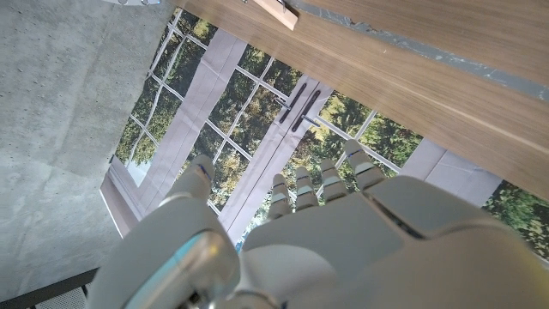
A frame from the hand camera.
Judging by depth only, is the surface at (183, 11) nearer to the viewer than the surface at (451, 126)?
No.
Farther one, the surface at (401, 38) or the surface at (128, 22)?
surface at (128, 22)
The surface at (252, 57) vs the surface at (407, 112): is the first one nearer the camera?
No.
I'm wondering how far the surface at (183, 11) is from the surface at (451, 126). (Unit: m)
0.913
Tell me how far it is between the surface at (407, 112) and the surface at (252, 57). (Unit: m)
0.457
